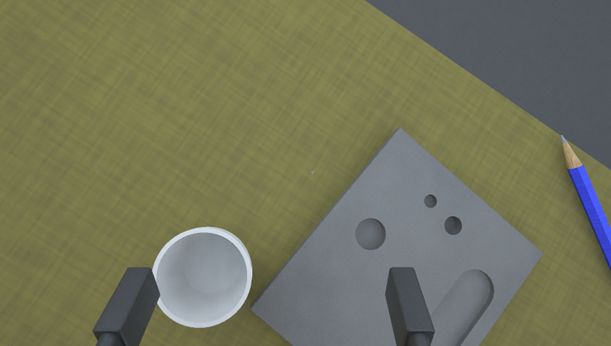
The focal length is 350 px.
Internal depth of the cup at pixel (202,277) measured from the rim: 3.3 centimetres
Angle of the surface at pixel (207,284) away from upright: 90 deg
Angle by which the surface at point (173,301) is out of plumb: 3 deg
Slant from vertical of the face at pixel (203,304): 13 deg
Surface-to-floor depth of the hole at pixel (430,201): 0.5 centimetres
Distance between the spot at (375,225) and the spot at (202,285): 10.5 centimetres
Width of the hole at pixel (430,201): 0.8 centimetres
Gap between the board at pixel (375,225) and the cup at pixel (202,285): 1.1 centimetres
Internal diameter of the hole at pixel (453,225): 1.1 centimetres
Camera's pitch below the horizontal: 82 deg
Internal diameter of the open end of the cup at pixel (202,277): 4.2 centimetres
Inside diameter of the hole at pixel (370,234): 1.8 centimetres
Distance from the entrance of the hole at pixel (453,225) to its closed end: 0.8 centimetres
